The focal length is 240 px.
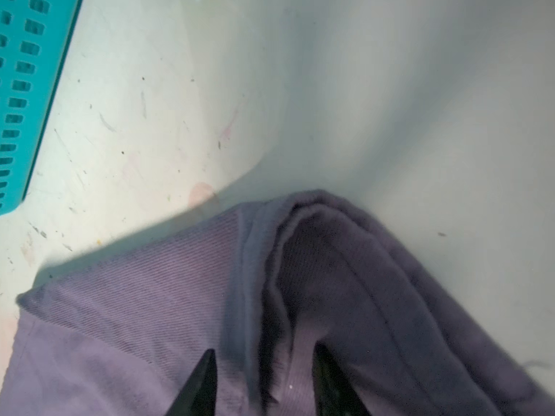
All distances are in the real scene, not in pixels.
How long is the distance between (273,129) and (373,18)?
4.3 cm

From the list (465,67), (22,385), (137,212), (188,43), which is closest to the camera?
(465,67)

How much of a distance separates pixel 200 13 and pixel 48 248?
19.4cm

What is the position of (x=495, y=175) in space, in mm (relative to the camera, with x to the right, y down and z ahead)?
(59, -8, 72)

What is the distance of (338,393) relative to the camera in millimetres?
69

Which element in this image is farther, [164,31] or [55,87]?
[55,87]

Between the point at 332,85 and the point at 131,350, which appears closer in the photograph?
the point at 332,85

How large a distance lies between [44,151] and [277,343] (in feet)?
0.651

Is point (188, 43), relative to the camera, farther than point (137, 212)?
No

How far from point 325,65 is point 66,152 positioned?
169 mm

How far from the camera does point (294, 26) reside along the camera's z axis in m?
0.088

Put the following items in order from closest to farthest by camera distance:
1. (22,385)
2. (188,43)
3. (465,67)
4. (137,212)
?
(465,67)
(188,43)
(137,212)
(22,385)

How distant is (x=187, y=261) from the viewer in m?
0.109

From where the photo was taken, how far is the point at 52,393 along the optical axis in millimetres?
190

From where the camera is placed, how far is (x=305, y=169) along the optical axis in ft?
0.300

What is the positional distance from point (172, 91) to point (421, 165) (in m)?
0.106

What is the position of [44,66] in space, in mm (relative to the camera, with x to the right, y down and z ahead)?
(-132, -75, 129)

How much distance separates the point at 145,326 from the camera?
0.126 meters

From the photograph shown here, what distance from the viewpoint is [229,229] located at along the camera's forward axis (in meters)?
0.100

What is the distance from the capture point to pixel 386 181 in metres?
0.082

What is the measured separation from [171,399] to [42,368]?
0.549ft

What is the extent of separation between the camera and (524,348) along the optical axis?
73 mm

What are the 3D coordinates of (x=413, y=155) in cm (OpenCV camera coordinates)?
(4.1, -1.5, 7.9)
